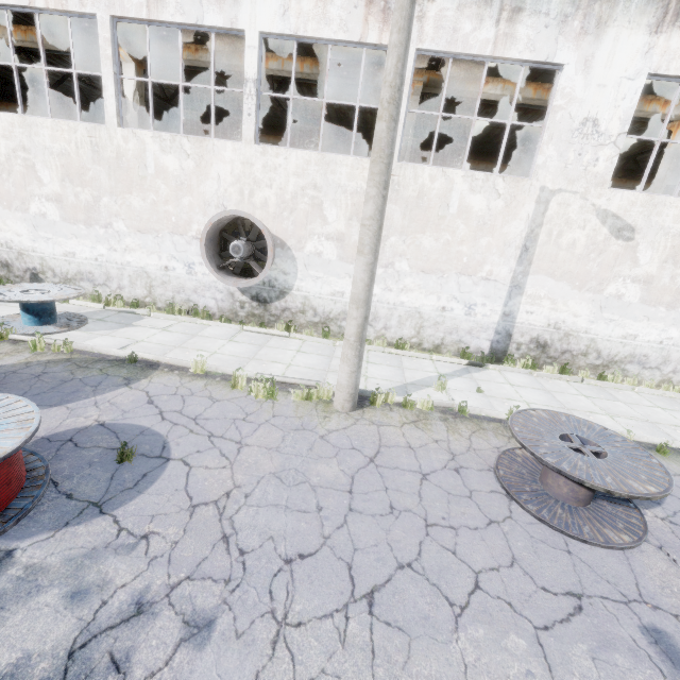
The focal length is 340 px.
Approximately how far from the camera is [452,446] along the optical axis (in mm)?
6234

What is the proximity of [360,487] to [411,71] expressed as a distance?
1016 centimetres

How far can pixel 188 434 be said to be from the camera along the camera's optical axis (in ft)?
18.4

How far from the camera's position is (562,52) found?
27.5 ft

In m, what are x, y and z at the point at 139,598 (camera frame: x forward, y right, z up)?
(3.22, -1.90, -2.45)

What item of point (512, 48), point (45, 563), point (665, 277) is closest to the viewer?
point (45, 563)

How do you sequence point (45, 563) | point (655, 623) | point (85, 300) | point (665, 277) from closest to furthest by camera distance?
1. point (45, 563)
2. point (655, 623)
3. point (665, 277)
4. point (85, 300)

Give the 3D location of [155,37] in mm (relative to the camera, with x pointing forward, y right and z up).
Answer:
(14594, -7913, 12975)

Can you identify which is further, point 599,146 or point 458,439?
point 599,146

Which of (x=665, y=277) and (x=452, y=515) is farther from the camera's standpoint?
(x=665, y=277)

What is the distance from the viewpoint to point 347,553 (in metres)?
3.95

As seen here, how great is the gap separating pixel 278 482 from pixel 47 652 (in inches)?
103

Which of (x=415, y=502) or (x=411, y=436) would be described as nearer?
(x=415, y=502)

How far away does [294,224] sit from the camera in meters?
10.3

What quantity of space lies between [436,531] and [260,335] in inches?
303

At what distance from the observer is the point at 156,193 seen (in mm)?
10398

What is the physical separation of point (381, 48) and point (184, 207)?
23.1 ft

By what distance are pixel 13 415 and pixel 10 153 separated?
11068mm

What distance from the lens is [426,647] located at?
3.14 metres

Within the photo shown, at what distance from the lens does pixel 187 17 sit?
352 inches

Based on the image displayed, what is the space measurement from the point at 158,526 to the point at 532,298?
10.7 m

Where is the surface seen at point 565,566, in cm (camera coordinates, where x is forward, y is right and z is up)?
(415, 275, -277)

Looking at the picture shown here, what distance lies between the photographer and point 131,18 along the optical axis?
9.12m
